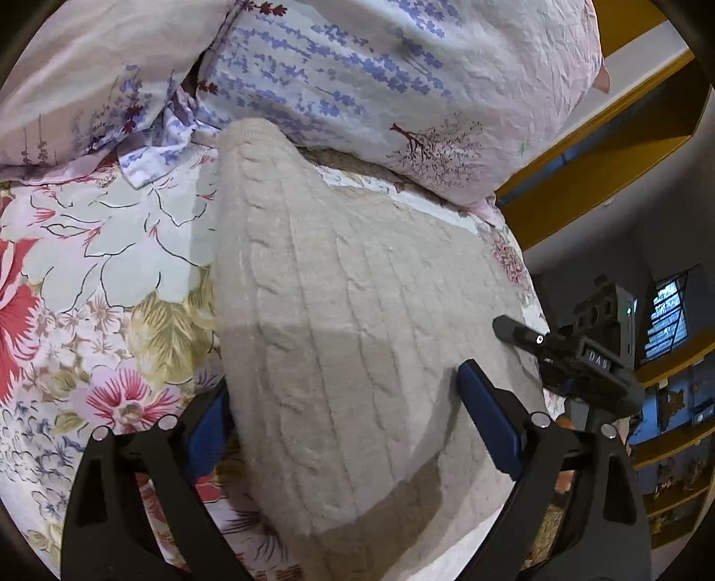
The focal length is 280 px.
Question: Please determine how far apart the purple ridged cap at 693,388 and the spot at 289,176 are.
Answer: No purple ridged cap in view.

Question: Find the distance between the spot at 543,188 and the spot at 253,517.
Answer: 179.6 cm.

Question: Give the pixel coordinates of any lavender-print pillows.
Answer: 402,81

